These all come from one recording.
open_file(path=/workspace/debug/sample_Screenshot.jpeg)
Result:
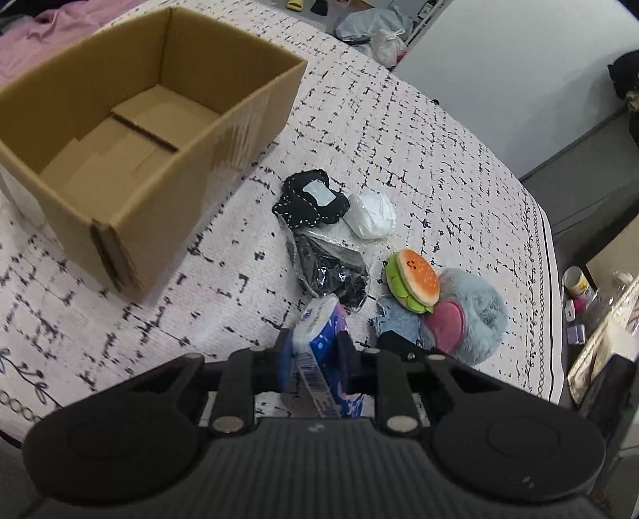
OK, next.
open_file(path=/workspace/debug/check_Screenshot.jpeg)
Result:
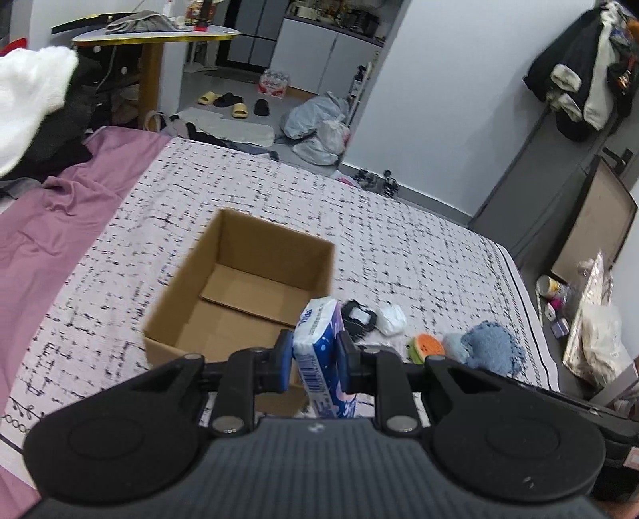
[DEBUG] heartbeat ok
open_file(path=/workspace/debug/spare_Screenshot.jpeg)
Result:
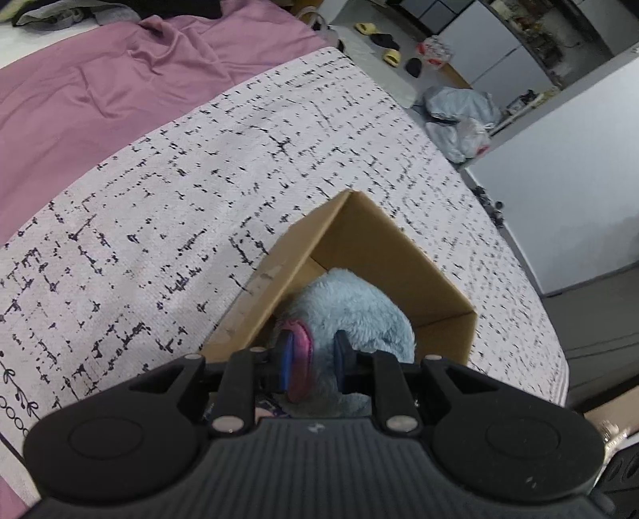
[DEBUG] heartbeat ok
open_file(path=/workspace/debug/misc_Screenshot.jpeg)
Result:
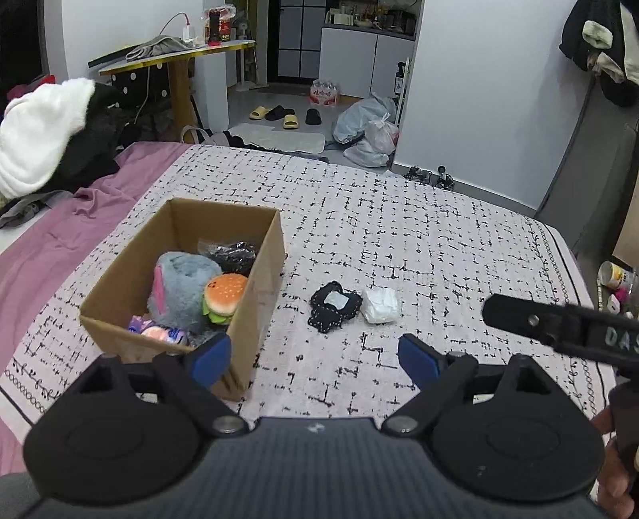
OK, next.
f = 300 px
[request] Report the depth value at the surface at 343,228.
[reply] approximately 47.1 centimeters
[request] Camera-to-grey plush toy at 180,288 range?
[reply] approximately 27.3 centimeters
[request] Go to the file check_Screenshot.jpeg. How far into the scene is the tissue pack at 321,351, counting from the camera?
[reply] approximately 12.6 centimeters
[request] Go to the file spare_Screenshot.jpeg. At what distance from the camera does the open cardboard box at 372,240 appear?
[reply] approximately 22.6 centimeters
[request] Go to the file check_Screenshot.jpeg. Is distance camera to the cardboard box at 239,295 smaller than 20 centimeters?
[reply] no
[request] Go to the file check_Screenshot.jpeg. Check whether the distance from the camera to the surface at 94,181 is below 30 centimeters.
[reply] no
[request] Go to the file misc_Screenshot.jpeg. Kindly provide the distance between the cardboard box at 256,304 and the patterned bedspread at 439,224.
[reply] approximately 37.7 centimeters
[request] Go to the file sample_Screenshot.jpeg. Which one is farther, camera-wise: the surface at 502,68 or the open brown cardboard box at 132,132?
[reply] the surface at 502,68
